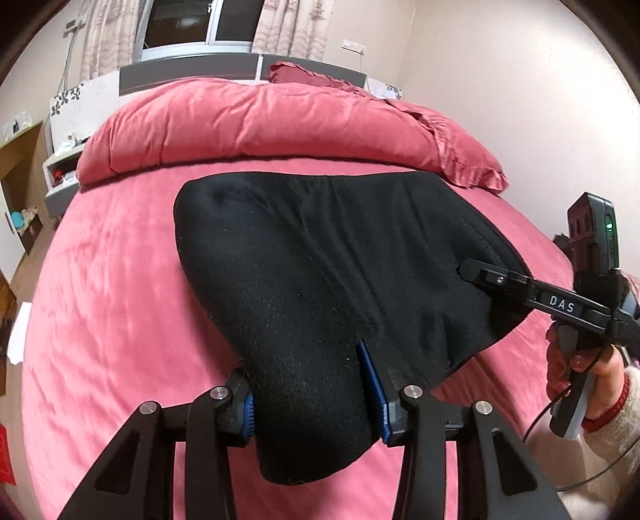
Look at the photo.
Estimate, in the real 3D scene, the distance from the surface at <218, 467> to the surface at <478, 109>.
Around 2151mm.
Estimate, in the real 3D scene, the distance from the surface at <297, 364> to the surface at <215, 258>.
Around 81mm.
Estimate, in the real 3D scene, the distance from the surface at <353, 320> to the surface at <209, 274>.
Around 82mm.
From where this photo was taken, how far away is the surface at <218, 467>?
It's 44mm away.
